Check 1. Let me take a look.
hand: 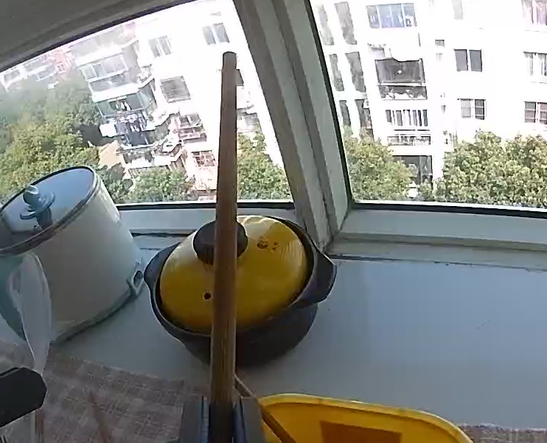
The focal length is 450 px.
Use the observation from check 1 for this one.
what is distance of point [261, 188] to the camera Around 58.8 cm.
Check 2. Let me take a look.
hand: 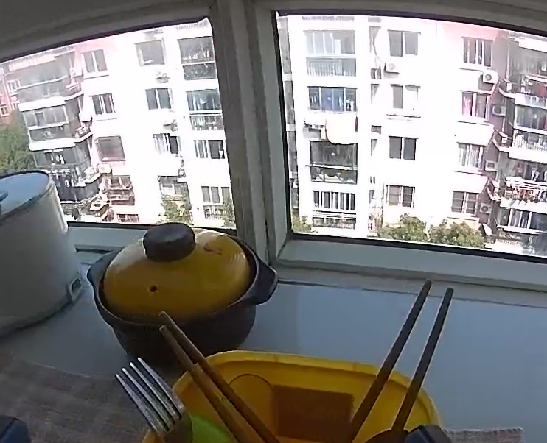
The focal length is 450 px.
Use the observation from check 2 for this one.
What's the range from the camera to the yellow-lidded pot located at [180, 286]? It's 39.3 cm away.
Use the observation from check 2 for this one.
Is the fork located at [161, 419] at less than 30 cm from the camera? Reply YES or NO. YES.
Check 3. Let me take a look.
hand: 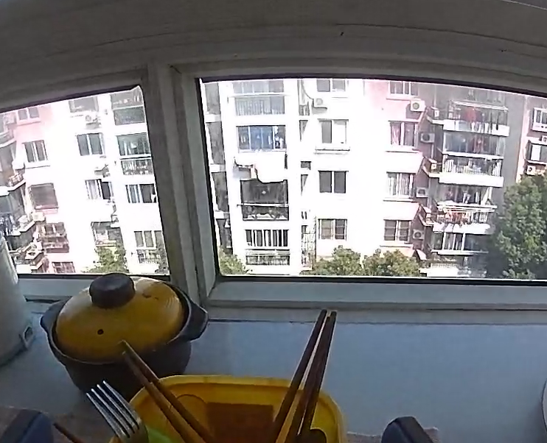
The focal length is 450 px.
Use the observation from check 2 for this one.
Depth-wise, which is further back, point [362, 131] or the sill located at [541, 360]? The more distant is point [362, 131].
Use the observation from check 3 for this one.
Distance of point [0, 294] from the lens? Close to 49.5 cm.
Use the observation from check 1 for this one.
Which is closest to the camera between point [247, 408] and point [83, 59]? Pretty sure it's point [247, 408].
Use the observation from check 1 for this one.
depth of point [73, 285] It's about 48.4 cm away.
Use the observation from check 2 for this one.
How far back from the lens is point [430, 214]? It's roughly 53.9 cm from the lens.
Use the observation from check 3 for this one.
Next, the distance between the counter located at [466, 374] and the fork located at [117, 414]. It's about 41.1 cm.
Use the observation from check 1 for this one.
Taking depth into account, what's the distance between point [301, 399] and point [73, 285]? That's roughly 35.1 cm.
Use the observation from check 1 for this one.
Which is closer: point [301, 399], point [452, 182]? Point [301, 399] sits closer.
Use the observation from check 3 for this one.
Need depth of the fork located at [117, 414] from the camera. Estimated at 25.3 cm.
